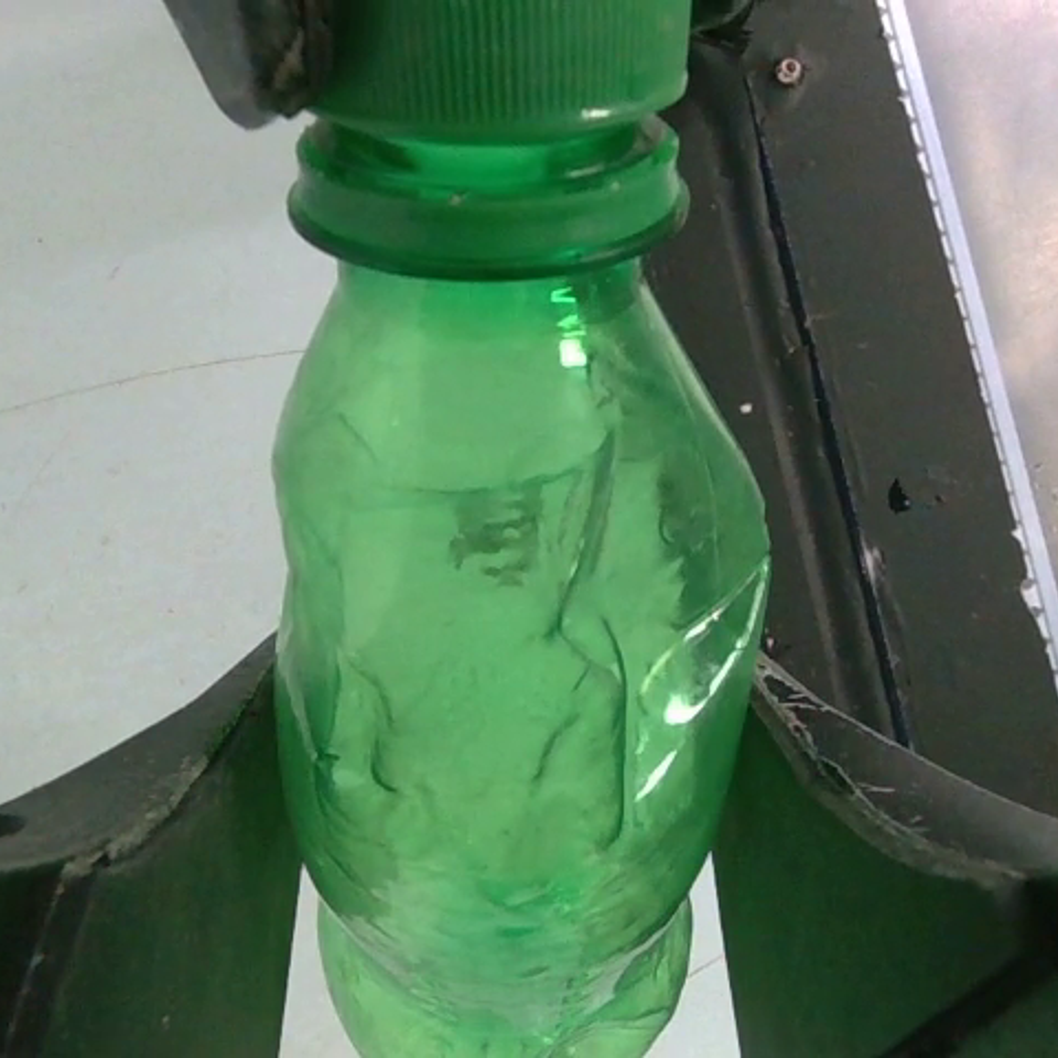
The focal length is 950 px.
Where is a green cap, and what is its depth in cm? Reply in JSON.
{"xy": [466, 71], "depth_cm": 6.0}
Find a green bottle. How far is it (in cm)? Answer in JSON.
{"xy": [523, 527], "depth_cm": 8.2}
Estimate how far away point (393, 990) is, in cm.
11.5
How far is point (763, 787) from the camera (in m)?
0.100
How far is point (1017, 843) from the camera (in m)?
0.066
